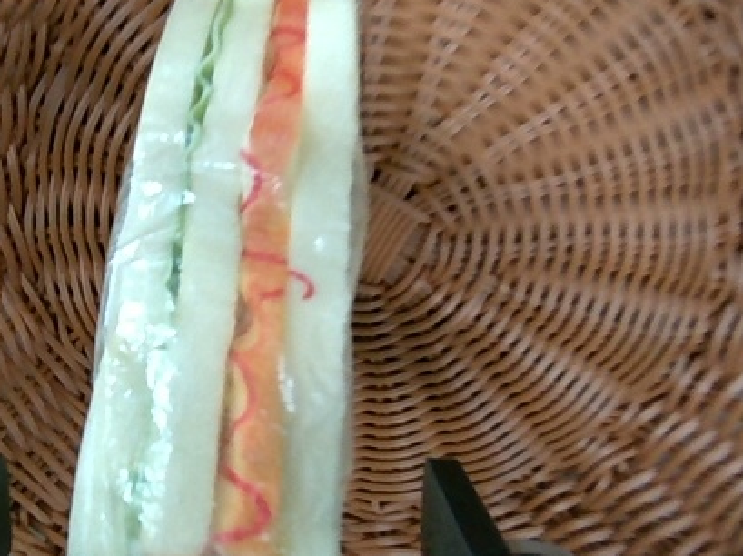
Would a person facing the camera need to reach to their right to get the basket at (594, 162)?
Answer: no
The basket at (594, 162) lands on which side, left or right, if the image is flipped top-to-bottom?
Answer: right
